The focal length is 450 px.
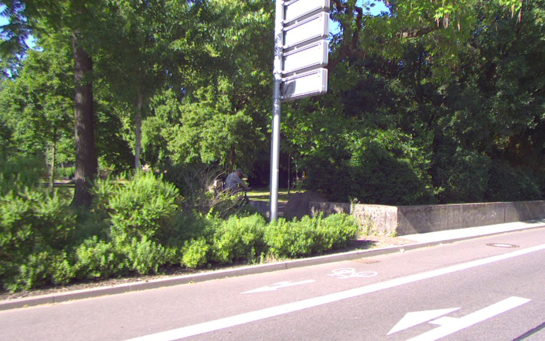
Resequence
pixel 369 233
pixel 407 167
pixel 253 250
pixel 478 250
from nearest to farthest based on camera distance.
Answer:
pixel 253 250 → pixel 478 250 → pixel 369 233 → pixel 407 167

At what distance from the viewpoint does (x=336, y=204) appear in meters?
12.7

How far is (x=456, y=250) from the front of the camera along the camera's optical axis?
10.4 m

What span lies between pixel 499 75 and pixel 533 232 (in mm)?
8107

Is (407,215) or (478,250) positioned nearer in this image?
(478,250)

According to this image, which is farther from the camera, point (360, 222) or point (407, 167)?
point (407, 167)

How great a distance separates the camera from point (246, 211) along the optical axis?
9.45 metres

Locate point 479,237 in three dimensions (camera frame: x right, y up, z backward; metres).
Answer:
(5.82, -1.82, -12.59)

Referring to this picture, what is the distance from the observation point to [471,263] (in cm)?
868

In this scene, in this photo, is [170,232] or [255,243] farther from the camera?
[255,243]

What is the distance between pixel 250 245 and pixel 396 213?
17.8 ft

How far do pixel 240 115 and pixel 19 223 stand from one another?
770 inches

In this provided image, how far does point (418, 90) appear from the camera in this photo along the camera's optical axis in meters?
24.9

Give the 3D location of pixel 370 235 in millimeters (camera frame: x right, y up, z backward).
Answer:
(2522, -1610, -11473)

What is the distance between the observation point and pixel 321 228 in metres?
9.15

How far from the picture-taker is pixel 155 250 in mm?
6749

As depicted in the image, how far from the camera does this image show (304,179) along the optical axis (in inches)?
559

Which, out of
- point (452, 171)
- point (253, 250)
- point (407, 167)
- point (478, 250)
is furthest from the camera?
point (452, 171)

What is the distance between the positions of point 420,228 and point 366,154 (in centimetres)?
263

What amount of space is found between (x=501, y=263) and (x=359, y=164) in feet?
18.4

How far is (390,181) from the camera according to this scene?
13.7 metres

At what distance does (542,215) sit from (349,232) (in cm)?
1369

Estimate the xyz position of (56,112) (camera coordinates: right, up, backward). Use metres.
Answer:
(-12.01, 3.12, -24.57)
